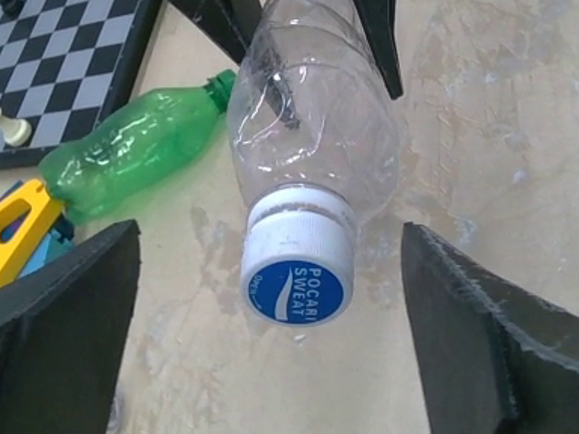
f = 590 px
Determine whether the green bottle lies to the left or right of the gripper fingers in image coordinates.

left

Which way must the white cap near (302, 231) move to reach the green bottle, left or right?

left

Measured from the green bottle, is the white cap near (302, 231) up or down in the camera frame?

down

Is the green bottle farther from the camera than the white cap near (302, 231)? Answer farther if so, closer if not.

farther

